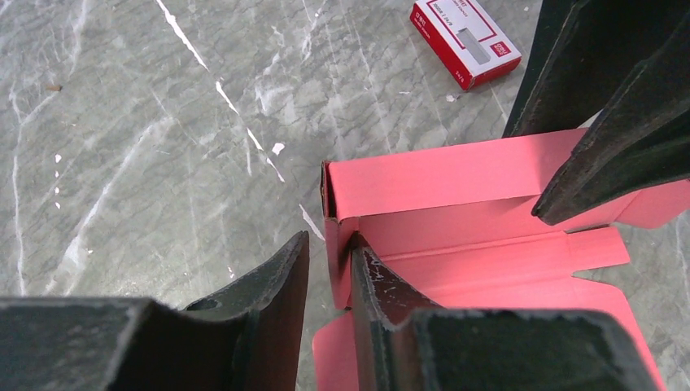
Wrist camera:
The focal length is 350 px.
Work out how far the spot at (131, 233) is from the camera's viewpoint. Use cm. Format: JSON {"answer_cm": 18.8}
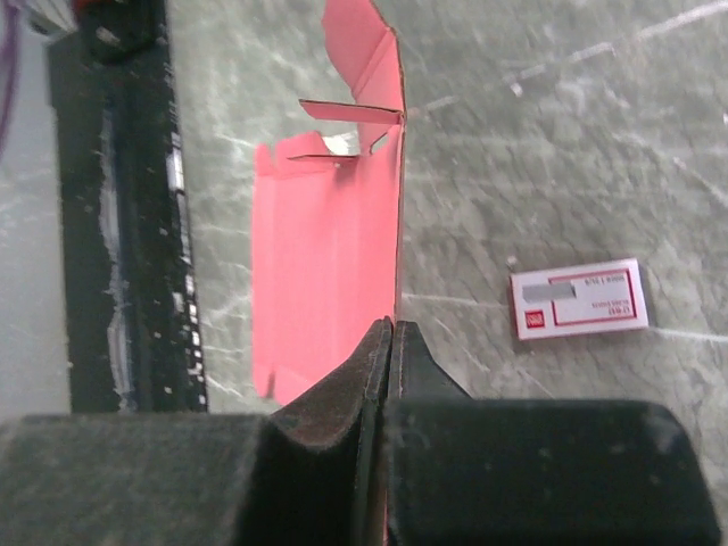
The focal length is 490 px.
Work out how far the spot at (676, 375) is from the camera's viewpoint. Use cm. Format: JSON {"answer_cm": 24.8}
